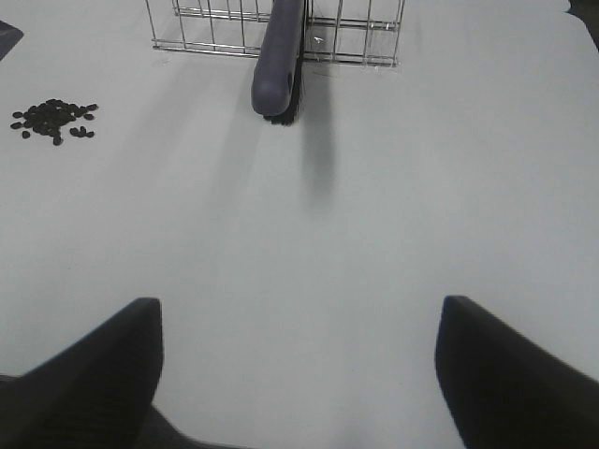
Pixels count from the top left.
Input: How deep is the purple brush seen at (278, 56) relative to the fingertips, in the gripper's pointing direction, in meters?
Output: 0.263 meters forward.
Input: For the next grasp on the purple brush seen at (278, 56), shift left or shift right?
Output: That's left.
